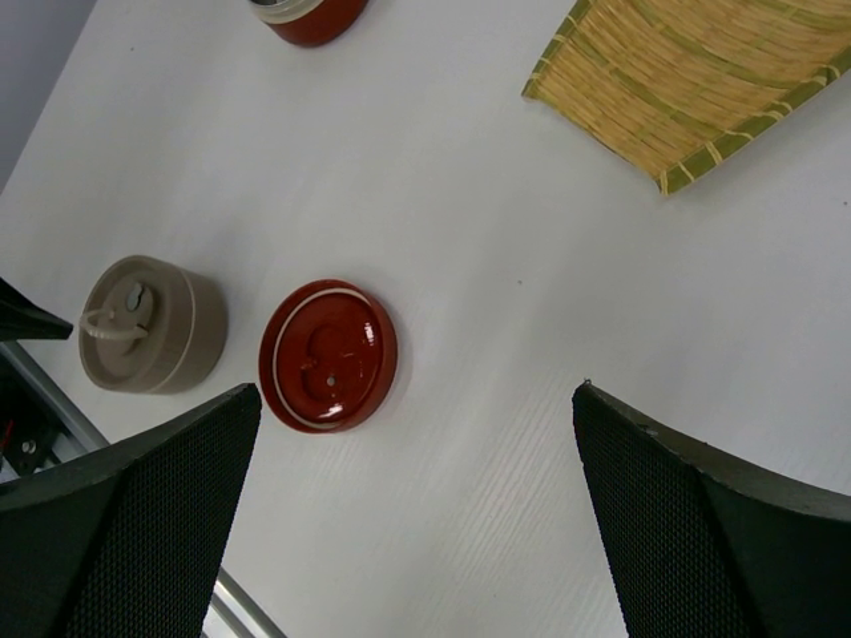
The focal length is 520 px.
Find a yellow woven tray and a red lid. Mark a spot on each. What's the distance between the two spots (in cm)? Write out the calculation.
Yellow woven tray: at (674, 83), depth ≈ 32.0 cm
Red lid: at (329, 339), depth ≈ 40.4 cm
Difference across the image ≈ 28.0 cm
Depth difference = 40.4 − 32.0 = 8.4 cm
Distance = √(difference across the image² + depth difference²) = √(28.0² + 8.4²) = 29.2 cm
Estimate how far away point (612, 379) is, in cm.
31.6
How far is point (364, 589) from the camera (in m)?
0.358
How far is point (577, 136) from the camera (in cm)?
35.6
